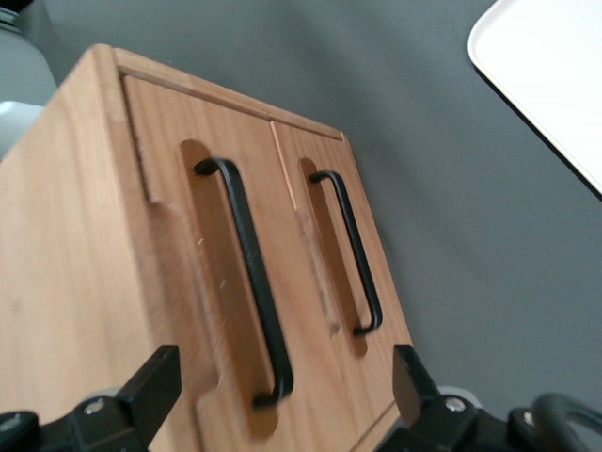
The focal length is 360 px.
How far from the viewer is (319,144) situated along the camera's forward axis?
0.411 meters

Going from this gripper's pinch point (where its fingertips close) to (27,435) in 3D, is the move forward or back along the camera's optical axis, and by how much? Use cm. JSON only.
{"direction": "back", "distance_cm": 6.4}

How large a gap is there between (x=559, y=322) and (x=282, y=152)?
326 mm

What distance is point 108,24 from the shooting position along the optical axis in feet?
2.671

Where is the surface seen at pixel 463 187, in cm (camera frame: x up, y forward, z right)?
(4.4, 41.0, 17.9)

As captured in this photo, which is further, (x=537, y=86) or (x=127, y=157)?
(x=537, y=86)

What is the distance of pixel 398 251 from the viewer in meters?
0.456

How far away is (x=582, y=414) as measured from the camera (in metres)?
0.124

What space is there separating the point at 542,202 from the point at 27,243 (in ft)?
1.543

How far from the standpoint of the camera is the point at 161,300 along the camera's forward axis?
20.4 cm

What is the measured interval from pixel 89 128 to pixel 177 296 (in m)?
0.118

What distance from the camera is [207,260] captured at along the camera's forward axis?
0.238 m

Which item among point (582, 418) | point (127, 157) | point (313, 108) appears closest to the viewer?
point (582, 418)

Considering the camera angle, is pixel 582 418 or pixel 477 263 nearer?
pixel 582 418

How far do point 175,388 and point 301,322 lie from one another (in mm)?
162

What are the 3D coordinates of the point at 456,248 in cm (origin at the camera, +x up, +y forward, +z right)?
(-2.5, 41.7, 17.5)

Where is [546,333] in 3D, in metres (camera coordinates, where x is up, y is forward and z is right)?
(-0.111, 0.370, 0.248)

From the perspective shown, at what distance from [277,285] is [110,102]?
0.555ft

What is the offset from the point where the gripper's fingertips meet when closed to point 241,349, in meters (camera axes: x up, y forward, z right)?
(-0.026, 0.079, -0.032)

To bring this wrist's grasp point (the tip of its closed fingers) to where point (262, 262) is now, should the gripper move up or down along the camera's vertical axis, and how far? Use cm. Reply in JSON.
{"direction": "up", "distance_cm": 3.0}

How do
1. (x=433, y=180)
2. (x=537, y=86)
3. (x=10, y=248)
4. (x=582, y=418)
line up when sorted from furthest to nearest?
(x=433, y=180) → (x=537, y=86) → (x=10, y=248) → (x=582, y=418)

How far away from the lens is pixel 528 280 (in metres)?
0.378

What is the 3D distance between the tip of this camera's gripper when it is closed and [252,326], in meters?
0.099

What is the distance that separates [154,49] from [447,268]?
68.7cm

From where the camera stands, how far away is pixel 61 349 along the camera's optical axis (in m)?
0.253

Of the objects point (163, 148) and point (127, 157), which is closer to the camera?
point (127, 157)

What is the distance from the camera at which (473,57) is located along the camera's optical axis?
393 mm
